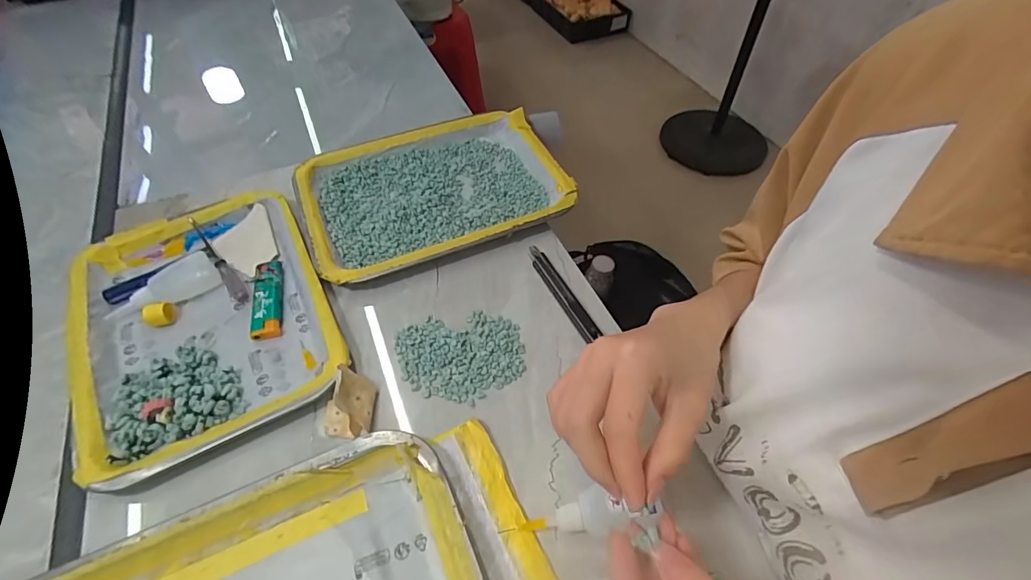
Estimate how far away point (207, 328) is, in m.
0.402
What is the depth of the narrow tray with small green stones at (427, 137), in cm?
49.4
